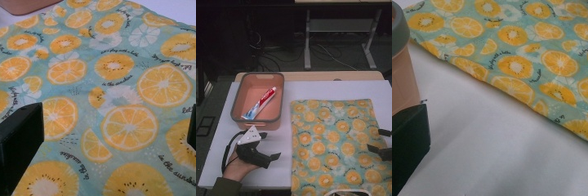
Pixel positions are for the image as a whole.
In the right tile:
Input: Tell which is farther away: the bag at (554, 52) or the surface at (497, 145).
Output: The bag at (554, 52) sits farther back.
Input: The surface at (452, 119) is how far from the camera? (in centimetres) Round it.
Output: The depth is 18 cm.
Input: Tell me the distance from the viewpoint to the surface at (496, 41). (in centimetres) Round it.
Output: 26 cm or so.
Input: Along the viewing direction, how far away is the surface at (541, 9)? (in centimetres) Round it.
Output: It's roughly 33 cm from the lens.
